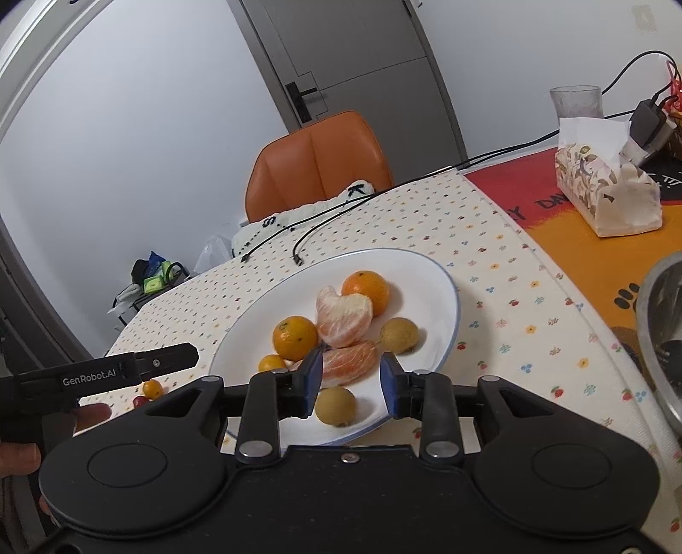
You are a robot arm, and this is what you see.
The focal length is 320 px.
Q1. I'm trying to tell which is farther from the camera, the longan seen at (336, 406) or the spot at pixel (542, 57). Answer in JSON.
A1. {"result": "spot at pixel (542, 57)"}

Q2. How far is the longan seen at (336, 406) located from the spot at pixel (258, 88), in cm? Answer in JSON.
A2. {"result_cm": 172.4}

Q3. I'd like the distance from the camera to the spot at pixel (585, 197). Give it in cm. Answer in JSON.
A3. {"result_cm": 25.2}

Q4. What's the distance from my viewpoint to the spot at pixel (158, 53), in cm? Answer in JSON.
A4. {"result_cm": 120.6}

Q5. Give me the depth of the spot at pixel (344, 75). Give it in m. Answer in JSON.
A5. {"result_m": 1.413}

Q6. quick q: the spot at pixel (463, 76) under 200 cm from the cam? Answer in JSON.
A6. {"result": true}

